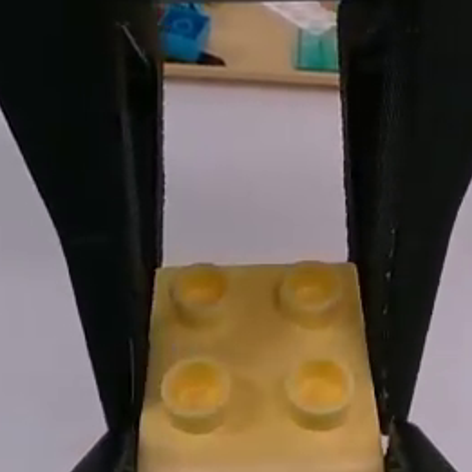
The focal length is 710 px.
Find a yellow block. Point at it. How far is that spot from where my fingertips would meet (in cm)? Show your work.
Where the fingertips would meet: at (265, 467), depth ≈ 9.5 cm
Yellow block: at (261, 453), depth ≈ 8.9 cm
Forward = object depth − fingertip depth = 8.9 − 9.5 = -0.6 cm
Right of the fingertips ≈ -0.1 cm
Down from the fingertips ≈ -0.4 cm
Distance = √(forward² + right² + down²) = √((-0.6)² + (-0.1)² + (-0.4)²) = 0.7 cm
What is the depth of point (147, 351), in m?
0.099
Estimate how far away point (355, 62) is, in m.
0.128
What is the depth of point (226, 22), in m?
0.535
